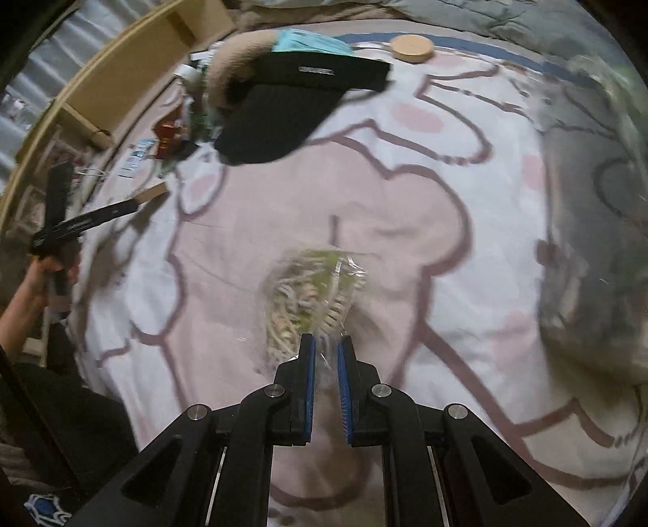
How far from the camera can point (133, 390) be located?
7.76 inches

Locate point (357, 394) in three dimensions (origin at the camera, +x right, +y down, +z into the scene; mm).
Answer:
(10, 39, 77)

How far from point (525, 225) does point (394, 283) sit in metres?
0.123

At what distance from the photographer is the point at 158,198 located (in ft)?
0.981

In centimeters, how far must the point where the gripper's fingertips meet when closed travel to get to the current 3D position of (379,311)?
5.0

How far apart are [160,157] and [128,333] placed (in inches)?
10.49

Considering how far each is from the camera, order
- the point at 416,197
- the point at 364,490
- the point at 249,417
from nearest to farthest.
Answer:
the point at 249,417
the point at 364,490
the point at 416,197

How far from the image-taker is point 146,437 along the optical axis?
17.5cm

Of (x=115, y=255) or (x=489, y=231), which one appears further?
(x=115, y=255)

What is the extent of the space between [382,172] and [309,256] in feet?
0.320

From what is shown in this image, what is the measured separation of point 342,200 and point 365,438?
0.176 meters

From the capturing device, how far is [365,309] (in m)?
0.166

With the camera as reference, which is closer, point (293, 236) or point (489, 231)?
point (489, 231)

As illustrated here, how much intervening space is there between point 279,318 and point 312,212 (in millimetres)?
92

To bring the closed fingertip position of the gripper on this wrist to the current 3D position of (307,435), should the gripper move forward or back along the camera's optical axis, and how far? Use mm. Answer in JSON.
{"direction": "back", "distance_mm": 65}

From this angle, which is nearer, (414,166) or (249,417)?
(249,417)

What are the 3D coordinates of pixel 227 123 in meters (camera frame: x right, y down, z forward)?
(-0.124, -0.195, 0.250)

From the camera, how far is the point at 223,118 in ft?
1.006

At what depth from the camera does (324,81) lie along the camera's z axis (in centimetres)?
20.6

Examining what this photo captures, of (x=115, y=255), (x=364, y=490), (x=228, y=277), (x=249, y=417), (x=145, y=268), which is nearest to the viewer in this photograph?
(x=249, y=417)

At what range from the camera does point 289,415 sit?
0.069 m

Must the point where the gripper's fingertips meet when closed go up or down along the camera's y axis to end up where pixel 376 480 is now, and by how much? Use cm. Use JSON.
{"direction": "down", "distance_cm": 9.9}

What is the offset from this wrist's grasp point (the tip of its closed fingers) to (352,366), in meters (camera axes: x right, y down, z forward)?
(0.009, -0.003, -0.037)

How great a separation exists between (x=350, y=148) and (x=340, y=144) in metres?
0.014

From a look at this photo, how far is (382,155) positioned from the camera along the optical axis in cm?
20.3

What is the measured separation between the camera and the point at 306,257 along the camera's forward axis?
18.3 cm

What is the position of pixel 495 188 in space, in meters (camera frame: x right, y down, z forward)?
(0.142, -0.076, 0.165)
